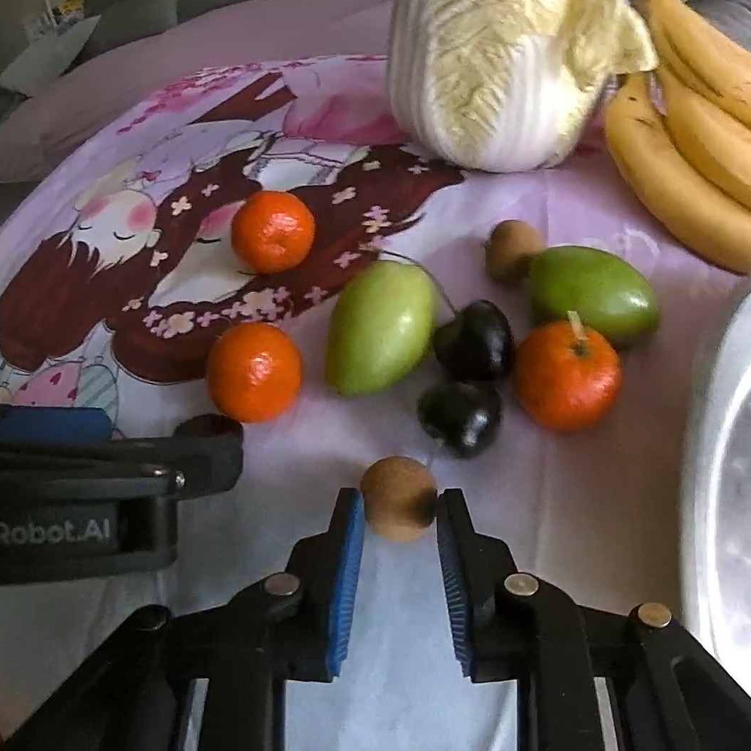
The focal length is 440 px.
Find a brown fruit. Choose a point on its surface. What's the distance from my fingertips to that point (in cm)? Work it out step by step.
Where the fingertips would meet: at (399, 505), depth ≈ 12.9 cm
Brown fruit: at (396, 487), depth ≈ 12.6 cm
Ahead = object depth - fingertip depth = 12.6 - 12.9 = -0.3 cm
Right of the fingertips ≈ -0.1 cm
Down from the fingertips ≈ -0.7 cm
Distance = √(ahead² + right² + down²) = √((-0.3)² + (-0.1)² + (-0.7)²) = 0.8 cm
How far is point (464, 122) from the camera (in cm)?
18.5
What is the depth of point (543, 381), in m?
0.14
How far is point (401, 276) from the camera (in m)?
0.16
